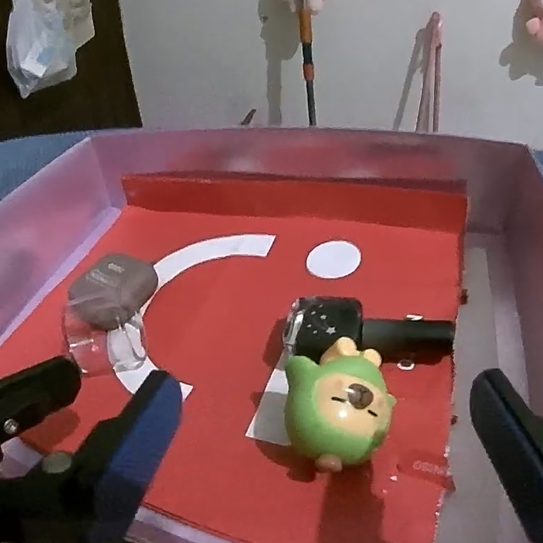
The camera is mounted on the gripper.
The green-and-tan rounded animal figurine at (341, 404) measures 4.0 cm across.
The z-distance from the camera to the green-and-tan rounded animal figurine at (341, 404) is 14.7 cm.
